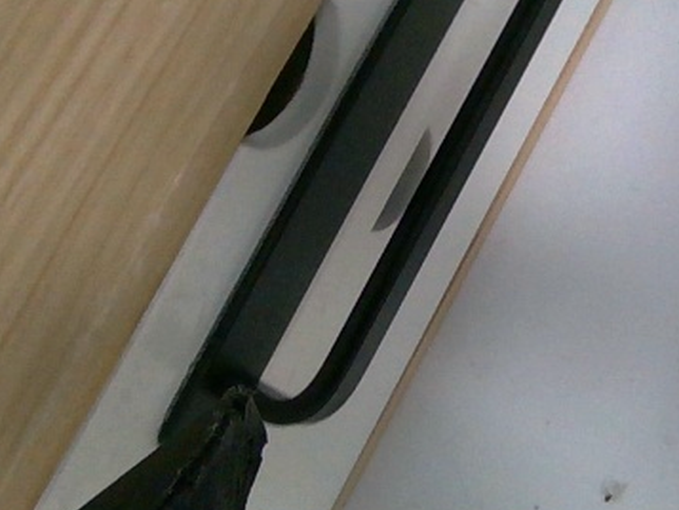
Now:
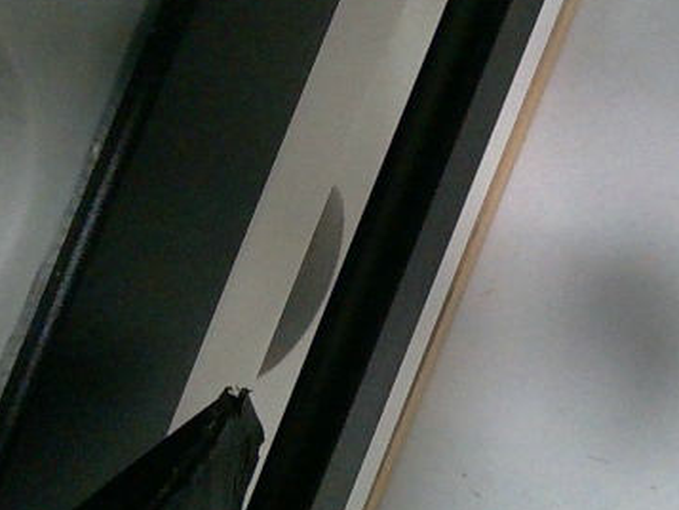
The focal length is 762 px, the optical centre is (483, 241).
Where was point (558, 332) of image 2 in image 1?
[546, 271]
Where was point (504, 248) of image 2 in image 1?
[516, 213]
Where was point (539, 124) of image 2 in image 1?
[548, 133]
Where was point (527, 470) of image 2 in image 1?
[516, 363]
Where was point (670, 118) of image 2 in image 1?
[635, 137]
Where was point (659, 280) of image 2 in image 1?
[617, 242]
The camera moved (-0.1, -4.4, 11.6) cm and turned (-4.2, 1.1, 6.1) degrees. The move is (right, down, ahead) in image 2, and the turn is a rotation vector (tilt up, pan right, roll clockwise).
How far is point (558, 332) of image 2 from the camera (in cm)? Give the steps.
Match in image 1: (546, 271)
Lens distortion: small
Without the rotation = (546, 271) rotated by (4.2, -1.1, -6.1) degrees = (531, 209)
Shift in y = 209 - 332 = -123 px
Pixels from centre = 209 - 241 = -32 px
Depth = (focal length · move down - pixels from centre · move ahead) / shift = (762 · (-4.4) - (-32) · 11.6) / (-123) = (-3352.8 - (-371.2)) / (-123) = -2981.6 / (-123) = 24.2 cm
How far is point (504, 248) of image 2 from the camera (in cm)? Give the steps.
Match in image 1: (516, 213)
Lens distortion: small
Without the rotation = (516, 213) rotated by (4.2, -1.1, -6.1) degrees = (495, 154)
Shift in y = 154 - 248 = -94 px
Pixels from centre = 154 - 241 = -87 px
Depth = (focal length · move down - pixels from centre · move ahead) / shift = (762 · (-4.4) - (-87) · 11.6) / (-94) = (-3352.8 - (-1009.2)) / (-94) = -2343.6 / (-94) = 24.9 cm
